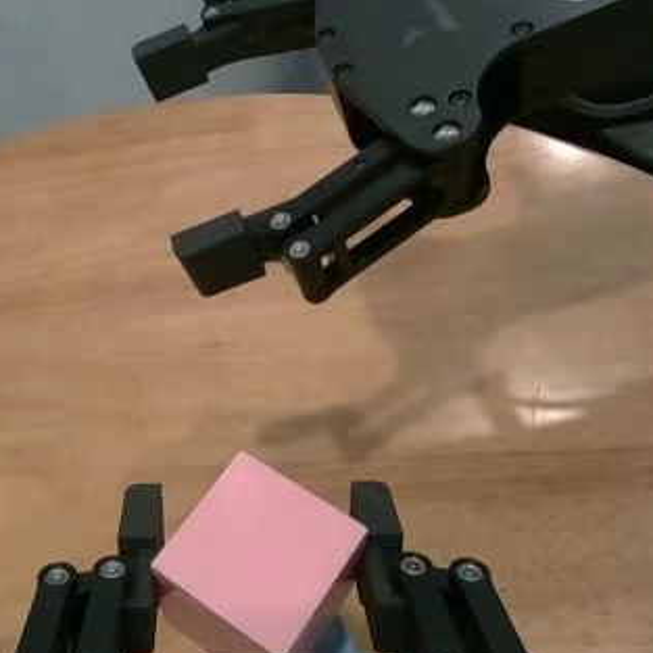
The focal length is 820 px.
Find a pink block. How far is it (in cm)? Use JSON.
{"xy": [253, 572], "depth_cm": 15.0}
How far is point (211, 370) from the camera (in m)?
0.317
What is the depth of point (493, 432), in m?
0.271
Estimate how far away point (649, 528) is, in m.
0.237
